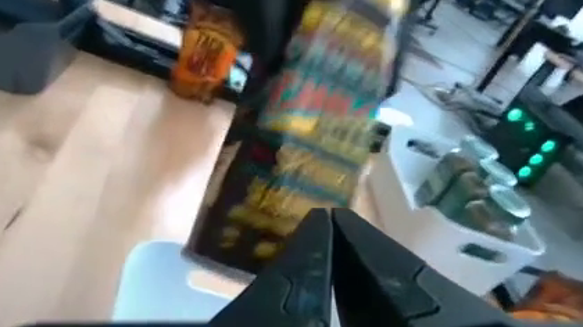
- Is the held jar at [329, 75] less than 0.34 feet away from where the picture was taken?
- no
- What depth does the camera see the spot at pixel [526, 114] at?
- 11.0 feet
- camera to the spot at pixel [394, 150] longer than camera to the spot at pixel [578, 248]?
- no
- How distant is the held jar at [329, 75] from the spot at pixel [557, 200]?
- 12.6 feet
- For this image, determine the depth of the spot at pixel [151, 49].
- 1.9 feet
